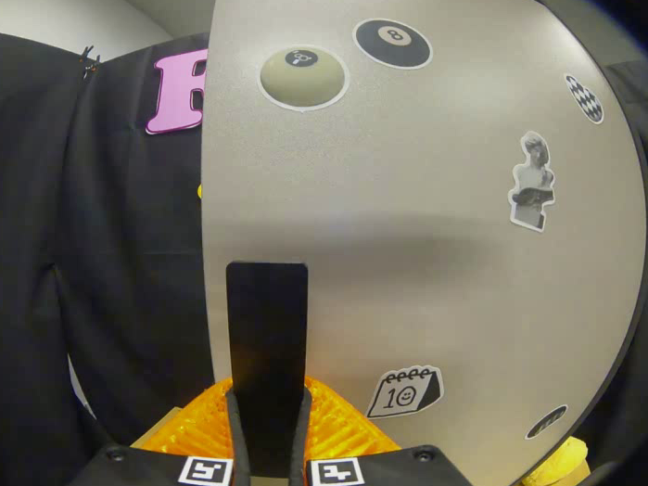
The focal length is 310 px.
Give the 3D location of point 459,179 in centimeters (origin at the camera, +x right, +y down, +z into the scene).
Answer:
(7.4, -3.8, 14.6)

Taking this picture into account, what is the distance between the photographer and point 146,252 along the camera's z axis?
1.947 feet

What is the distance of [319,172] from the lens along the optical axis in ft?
0.490

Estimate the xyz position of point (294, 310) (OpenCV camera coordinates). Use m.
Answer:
(-0.011, 0.030, 0.115)

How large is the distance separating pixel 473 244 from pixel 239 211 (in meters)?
0.126

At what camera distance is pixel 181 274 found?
59.3 cm

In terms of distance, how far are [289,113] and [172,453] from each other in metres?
0.182

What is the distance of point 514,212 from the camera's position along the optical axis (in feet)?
0.469

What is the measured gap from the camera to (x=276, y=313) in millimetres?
115

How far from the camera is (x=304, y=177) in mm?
149

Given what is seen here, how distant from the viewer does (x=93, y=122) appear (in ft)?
1.935

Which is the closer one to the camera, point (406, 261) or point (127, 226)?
point (406, 261)

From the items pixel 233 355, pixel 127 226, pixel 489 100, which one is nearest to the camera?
pixel 233 355

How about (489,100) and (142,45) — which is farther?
(142,45)

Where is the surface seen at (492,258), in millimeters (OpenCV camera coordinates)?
(94, 8, 146)

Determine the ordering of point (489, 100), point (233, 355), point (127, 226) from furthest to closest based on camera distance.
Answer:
1. point (127, 226)
2. point (489, 100)
3. point (233, 355)

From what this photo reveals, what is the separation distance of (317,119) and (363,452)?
17.1 cm

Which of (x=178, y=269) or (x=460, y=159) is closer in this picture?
(x=460, y=159)

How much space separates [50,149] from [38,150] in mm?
43

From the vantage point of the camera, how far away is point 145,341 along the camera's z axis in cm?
60.4

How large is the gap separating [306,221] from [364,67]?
0.366 feet

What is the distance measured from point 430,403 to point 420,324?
0.063 meters

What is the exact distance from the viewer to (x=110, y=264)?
593 mm
